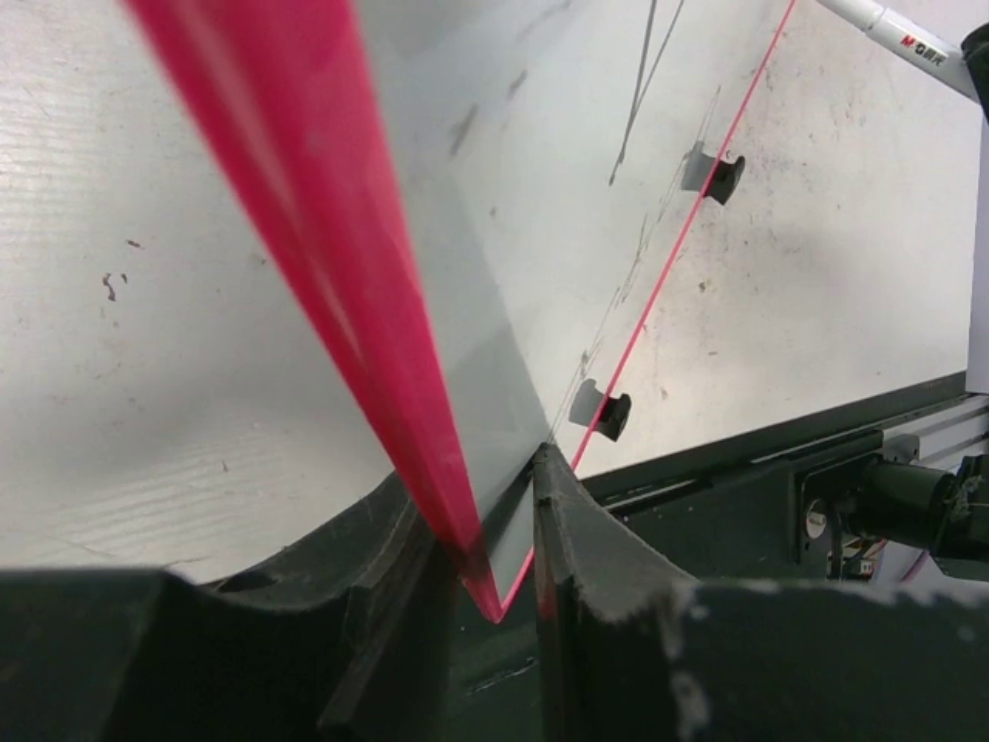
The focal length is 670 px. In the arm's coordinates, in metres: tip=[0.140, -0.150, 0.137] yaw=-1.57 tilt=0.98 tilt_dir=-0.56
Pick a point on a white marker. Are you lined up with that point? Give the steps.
White marker: pixel (915, 45)
Spot straight below the gripper: (285, 393)
Gap right in the image: about 0.157 m
Gap up in the image: about 0.119 m
Image right, in the arm's axes = (cos(yaw), sin(yaw)) = (cos(-1.57), sin(-1.57)) = (0.001, -1.000)
Image up, in the arm's axes = (-sin(yaw), cos(yaw)) = (1.000, 0.001)
Move = gap right * image right + gap up * image up = 0.157 * (0.001, -1.000) + 0.119 * (1.000, 0.001) = (0.119, -0.157) m
New position = tip + move = (0.140, -0.150) + (0.119, -0.157) = (0.259, -0.307) m
Distance to move = sqrt(0.119^2 + (-0.157)^2) = 0.197 m
Lined up (within 0.02 m)? 0.197 >= 0.02, so no
